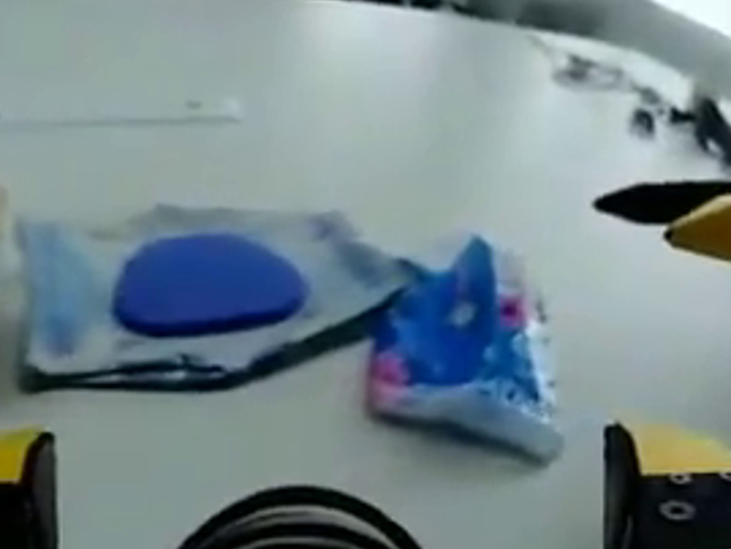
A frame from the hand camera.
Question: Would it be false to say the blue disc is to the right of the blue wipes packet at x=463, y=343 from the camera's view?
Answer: yes

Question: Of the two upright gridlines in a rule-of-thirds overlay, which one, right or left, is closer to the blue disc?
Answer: left

